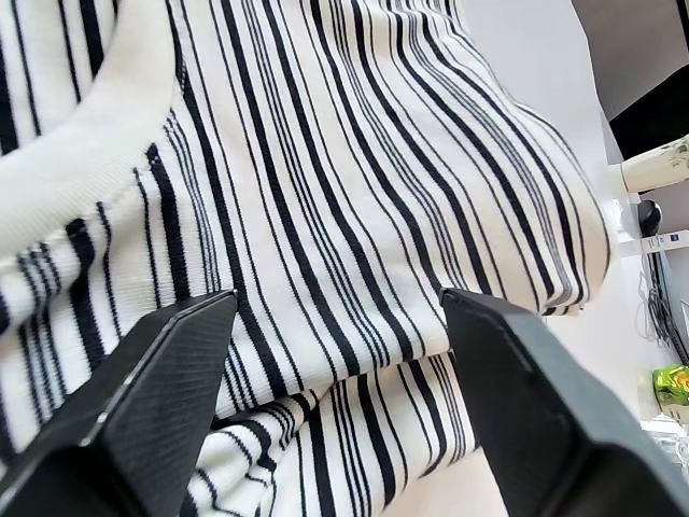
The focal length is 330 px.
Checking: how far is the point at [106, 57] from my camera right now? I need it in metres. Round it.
0.09 m

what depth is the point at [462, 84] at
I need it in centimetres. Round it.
17 cm

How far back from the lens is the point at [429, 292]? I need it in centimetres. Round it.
13 cm

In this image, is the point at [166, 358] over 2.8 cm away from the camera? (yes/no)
yes

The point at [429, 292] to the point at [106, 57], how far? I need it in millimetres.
128 mm

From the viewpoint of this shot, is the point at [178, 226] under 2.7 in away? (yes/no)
no

